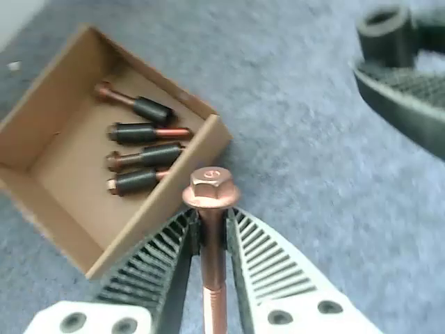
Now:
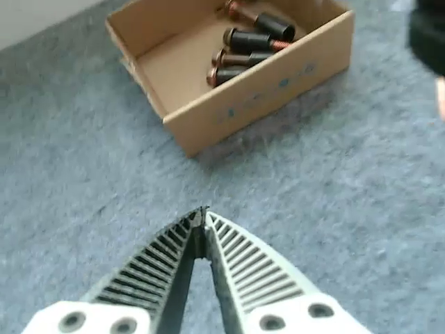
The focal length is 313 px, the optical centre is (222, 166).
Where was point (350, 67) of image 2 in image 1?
[233, 139]
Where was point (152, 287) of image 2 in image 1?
on the gripper
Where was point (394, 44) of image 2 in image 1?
[263, 105]
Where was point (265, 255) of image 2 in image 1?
on the gripper
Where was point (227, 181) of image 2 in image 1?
hidden
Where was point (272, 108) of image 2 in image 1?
[179, 200]
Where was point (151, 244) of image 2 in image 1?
on the gripper
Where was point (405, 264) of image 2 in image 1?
hidden
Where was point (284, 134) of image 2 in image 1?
hidden
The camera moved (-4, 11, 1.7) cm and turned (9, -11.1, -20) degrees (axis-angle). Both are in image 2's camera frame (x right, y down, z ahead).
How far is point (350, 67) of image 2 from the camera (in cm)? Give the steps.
Match in image 1: (233, 139)
Lens distortion: small
Without the rotation = (233, 139) rotated by (-9, 11.1, 20) degrees = (294, 204)
Parallax in y = 204 − 67 = 137 px
Pixels from centre = 204 − 166 = 38 px
Depth = (focal length × move down − pixels from centre × move ahead) ÷ parallax = (313 × 11 − 38 × 1.7) ÷ 137 = (3443 − 64.6) ÷ 137 = 3378.4 ÷ 137 = 24.7 cm
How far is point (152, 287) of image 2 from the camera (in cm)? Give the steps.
Match in image 1: it moves with the camera, so can't triangulate
Depth ≈ 8.6 cm
